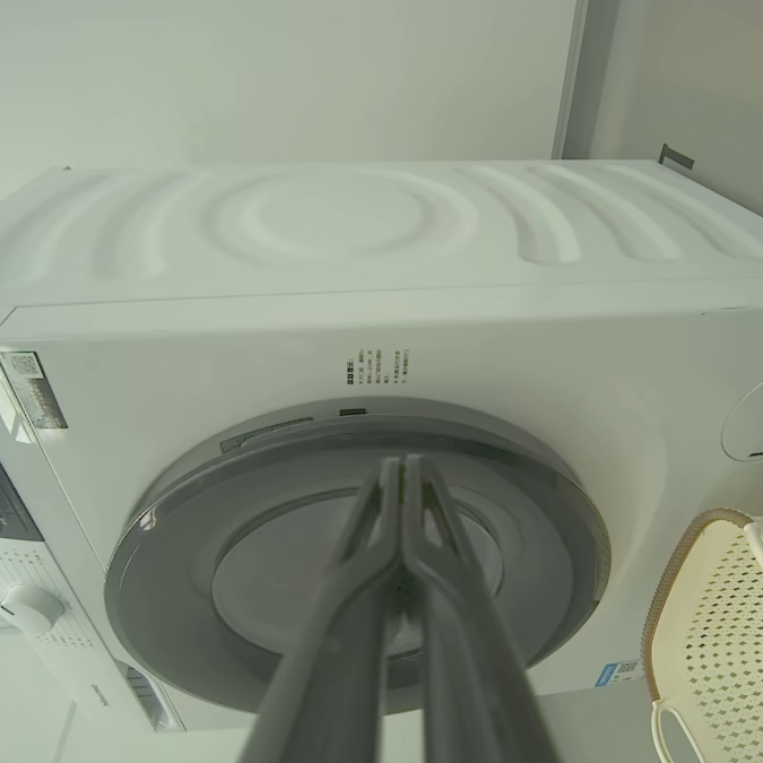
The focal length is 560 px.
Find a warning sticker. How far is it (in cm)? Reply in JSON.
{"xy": [378, 366], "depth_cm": 39.1}
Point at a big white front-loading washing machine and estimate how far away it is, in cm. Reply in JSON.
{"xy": [146, 366], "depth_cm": 37.8}
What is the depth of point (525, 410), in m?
0.428
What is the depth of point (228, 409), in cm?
40.1
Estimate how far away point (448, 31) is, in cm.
82.5
